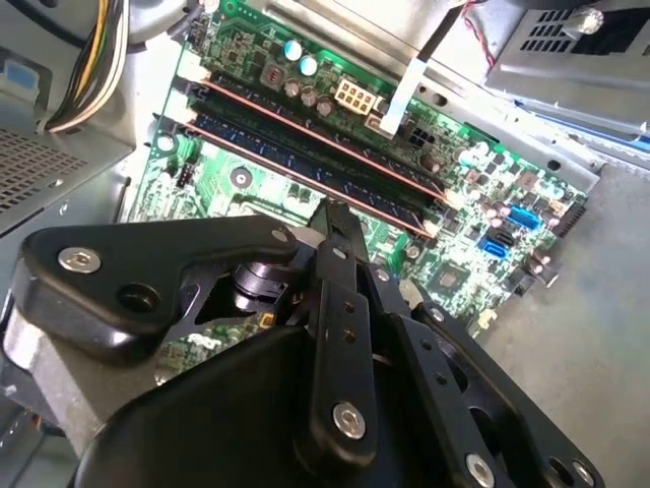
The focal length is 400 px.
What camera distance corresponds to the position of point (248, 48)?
19.6 cm

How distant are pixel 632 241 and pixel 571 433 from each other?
10.6cm

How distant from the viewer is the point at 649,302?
192mm

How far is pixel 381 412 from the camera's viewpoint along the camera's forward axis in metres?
0.077

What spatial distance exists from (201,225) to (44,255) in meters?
0.035

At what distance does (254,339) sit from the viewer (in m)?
0.082

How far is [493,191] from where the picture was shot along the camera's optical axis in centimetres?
23.8

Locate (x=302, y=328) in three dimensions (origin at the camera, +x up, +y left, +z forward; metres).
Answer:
(-0.019, 0.005, 0.090)

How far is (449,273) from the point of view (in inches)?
10.34

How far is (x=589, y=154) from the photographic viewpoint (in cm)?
24.3

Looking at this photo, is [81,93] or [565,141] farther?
[565,141]

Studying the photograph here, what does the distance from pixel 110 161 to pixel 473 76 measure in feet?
0.647

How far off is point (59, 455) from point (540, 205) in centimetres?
30.6

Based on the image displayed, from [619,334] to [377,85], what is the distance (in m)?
0.176

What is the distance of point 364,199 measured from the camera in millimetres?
209

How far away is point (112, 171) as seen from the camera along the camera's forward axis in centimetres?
20.0

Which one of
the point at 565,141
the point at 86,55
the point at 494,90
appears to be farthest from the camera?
the point at 565,141

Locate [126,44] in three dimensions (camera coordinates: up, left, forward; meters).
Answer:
(0.097, 0.096, 0.194)

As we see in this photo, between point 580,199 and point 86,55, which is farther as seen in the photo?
point 580,199

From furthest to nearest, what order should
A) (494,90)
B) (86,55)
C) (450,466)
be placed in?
(494,90)
(86,55)
(450,466)

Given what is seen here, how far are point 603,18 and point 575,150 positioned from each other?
0.111 m

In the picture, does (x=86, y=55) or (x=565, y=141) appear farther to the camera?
(x=565, y=141)

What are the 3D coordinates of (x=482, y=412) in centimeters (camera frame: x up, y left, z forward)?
(-4.0, -3.8, 9.5)
